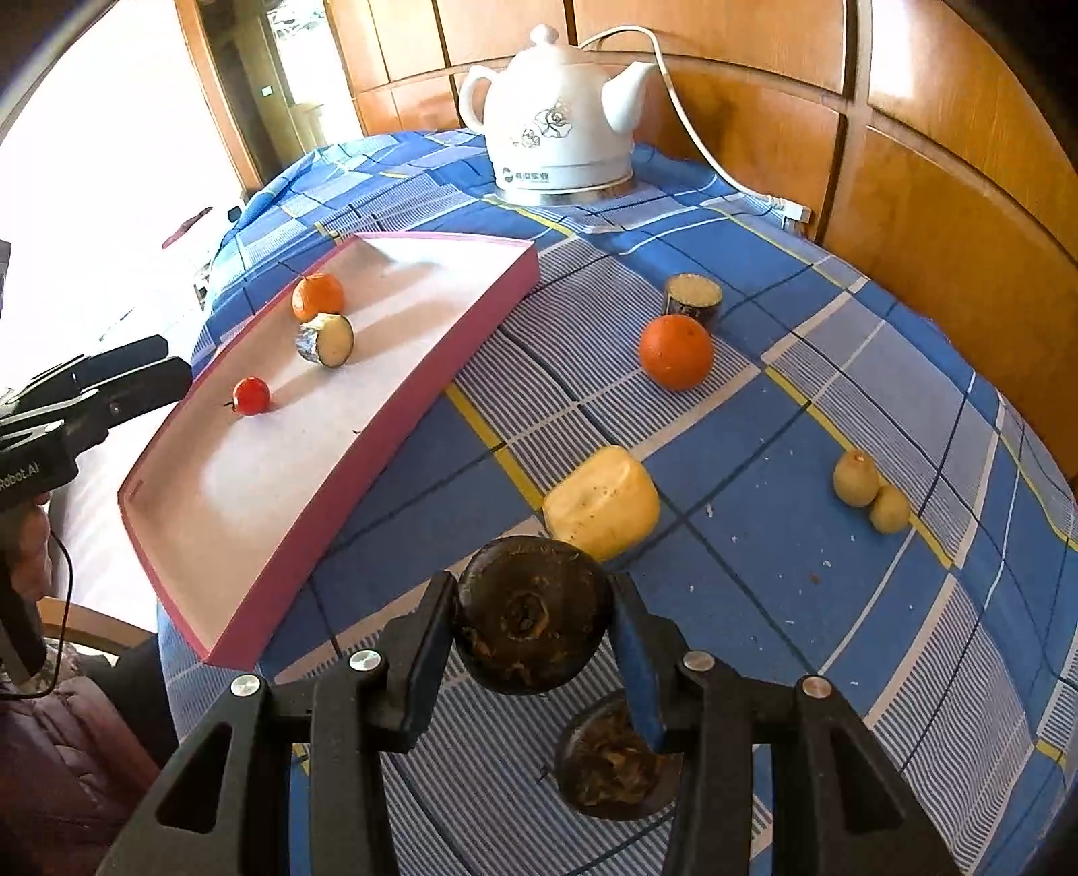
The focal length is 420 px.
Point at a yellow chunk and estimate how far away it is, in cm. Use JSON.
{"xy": [604, 509], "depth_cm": 14.9}
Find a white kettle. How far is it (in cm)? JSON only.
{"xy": [559, 122], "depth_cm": 26.7}
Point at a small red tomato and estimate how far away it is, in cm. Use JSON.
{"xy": [252, 393], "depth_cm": 21.8}
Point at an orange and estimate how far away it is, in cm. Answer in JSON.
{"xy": [675, 345], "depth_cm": 18.4}
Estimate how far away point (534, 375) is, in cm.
21.7
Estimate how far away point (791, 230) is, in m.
0.298
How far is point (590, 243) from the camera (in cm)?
28.1
